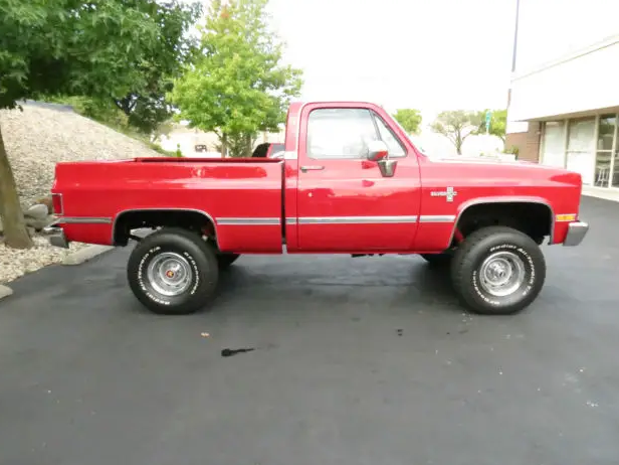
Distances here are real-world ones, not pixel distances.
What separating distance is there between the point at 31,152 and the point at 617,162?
792 inches

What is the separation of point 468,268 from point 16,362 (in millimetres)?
4028

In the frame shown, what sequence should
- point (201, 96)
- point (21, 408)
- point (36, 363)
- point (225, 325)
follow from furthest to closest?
point (201, 96) > point (225, 325) > point (36, 363) > point (21, 408)

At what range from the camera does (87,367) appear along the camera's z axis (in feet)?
12.2

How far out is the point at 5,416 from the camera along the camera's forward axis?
306 cm

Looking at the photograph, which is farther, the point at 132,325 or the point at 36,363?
the point at 132,325

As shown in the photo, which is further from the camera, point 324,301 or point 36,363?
point 324,301

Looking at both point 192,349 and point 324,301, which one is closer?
point 192,349

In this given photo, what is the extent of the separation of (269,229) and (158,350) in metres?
1.50

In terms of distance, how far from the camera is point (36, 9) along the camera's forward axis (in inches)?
175

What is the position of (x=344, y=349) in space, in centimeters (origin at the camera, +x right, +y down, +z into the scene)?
(29, 98, 404)

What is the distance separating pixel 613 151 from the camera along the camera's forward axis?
18.0 metres

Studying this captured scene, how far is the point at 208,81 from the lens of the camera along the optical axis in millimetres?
23999

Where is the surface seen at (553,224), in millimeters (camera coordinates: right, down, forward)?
(2393, -74, 4722)

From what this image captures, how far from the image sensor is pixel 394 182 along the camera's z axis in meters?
4.63

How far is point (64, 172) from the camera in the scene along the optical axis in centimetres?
471

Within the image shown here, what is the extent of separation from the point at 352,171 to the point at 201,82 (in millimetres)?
21354

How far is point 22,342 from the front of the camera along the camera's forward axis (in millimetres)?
4158

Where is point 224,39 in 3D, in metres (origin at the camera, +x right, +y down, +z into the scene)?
(-4.38, -9.93, 24.75)

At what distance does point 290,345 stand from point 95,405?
1577 millimetres

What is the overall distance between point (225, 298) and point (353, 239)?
1.68 meters

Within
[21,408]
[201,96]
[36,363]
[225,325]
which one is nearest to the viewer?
[21,408]

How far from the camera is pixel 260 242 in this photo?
188 inches
